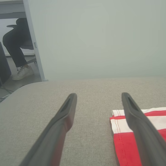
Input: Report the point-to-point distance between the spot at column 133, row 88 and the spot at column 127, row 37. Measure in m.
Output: 0.469 m
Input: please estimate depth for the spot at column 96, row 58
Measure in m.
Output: 0.813 m
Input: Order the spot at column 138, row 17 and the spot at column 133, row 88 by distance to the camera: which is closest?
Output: the spot at column 133, row 88
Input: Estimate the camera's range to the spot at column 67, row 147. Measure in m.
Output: 0.232 m
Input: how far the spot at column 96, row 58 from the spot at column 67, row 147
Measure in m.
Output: 0.669 m
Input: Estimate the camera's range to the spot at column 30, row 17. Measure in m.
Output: 0.750 m
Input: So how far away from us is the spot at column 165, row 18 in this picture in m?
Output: 0.657 m
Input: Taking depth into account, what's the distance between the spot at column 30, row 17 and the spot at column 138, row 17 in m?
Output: 0.666 m
